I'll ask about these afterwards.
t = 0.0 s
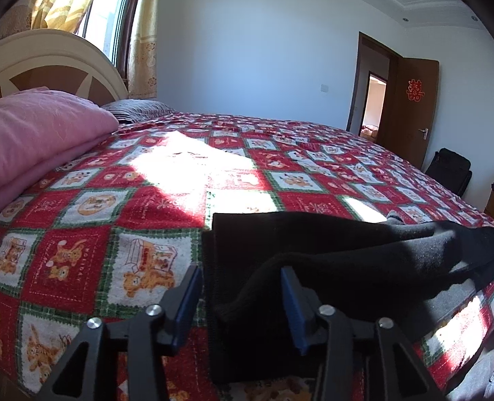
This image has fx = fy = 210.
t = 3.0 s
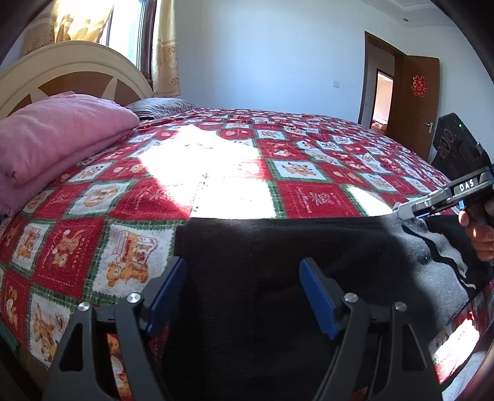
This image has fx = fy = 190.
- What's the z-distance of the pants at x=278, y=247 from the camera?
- The pants at x=278, y=247 sits about 12 centimetres away.
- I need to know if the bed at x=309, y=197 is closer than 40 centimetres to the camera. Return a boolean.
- true
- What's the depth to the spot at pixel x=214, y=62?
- Approximately 158 centimetres.
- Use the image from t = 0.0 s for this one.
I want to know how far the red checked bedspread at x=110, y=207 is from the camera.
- Maybe 19 centimetres.
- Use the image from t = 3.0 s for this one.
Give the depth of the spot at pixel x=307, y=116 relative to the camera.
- Its depth is about 107 centimetres.
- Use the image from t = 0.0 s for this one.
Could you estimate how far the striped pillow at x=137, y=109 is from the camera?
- Its depth is about 87 centimetres.
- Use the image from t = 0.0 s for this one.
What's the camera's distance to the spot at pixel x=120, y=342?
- 5 centimetres.
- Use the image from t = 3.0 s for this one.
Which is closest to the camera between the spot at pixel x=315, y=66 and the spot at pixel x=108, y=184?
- The spot at pixel x=108, y=184.
